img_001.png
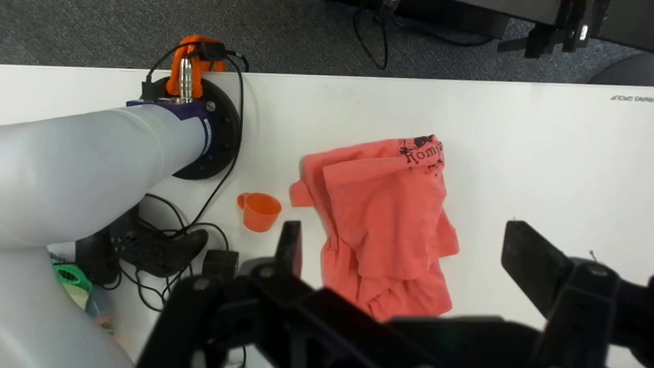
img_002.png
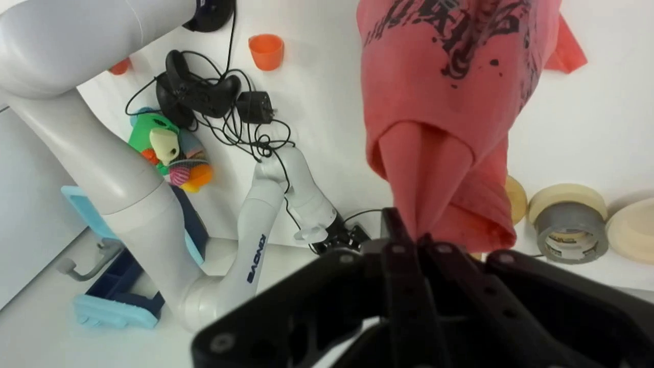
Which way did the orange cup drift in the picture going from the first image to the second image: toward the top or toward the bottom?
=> toward the top
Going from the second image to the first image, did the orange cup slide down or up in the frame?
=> down
